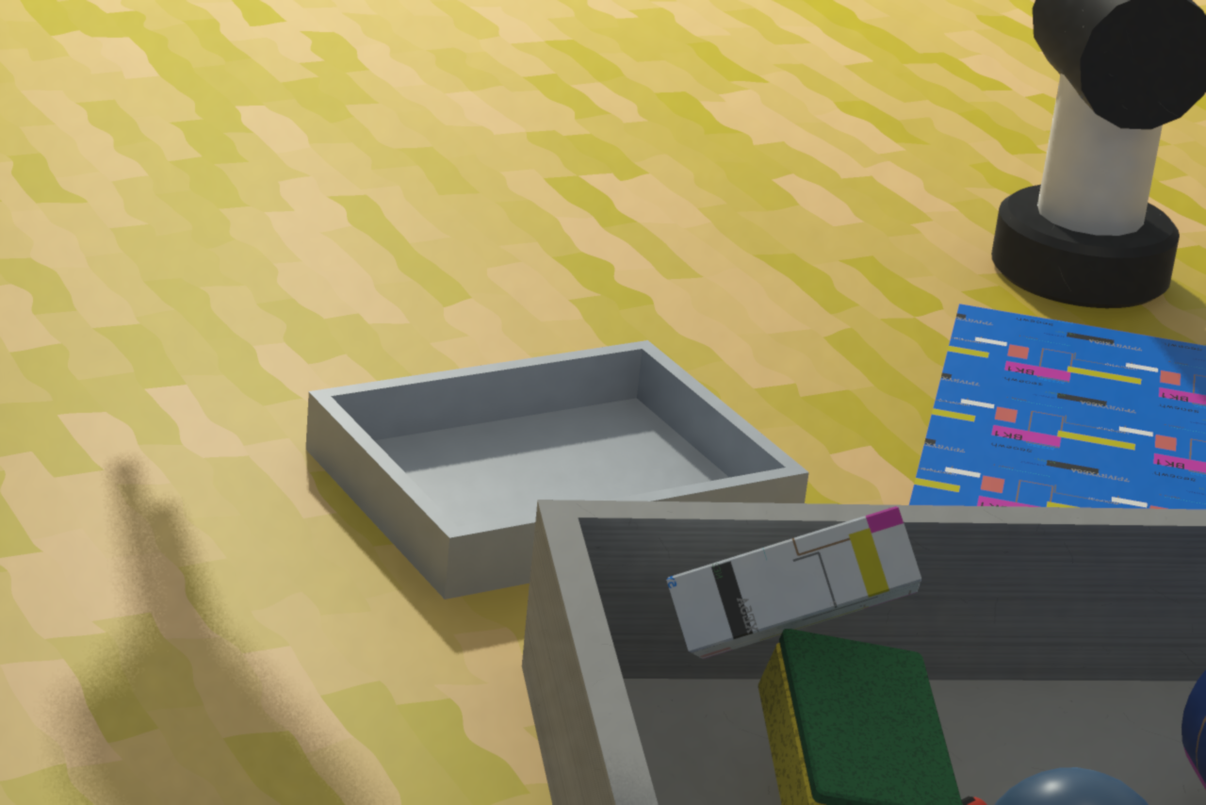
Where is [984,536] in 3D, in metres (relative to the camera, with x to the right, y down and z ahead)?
(0.149, 0.053, 1.104)

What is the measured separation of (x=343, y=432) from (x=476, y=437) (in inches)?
3.20

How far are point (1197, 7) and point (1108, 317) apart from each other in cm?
16.9

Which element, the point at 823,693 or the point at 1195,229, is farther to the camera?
the point at 1195,229

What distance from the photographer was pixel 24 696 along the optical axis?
1063 millimetres

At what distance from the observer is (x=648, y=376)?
132.5cm

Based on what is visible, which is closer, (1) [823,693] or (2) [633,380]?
(1) [823,693]

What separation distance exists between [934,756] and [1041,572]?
148 millimetres

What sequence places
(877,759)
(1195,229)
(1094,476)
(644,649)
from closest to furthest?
(877,759) < (644,649) < (1094,476) < (1195,229)

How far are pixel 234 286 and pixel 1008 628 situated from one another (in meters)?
0.478

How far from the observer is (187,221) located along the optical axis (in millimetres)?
1486

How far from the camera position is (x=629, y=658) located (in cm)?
110.6

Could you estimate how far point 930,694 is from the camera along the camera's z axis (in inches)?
40.14

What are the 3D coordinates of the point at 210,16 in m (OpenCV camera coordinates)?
(-0.248, -0.244, 1.784)

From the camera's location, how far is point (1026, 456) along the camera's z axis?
1.284 metres

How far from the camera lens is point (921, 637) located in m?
1.121

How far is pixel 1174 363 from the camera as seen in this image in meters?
1.393

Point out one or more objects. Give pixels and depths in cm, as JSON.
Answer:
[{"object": "tray", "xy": [529, 443], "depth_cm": 128.5}]
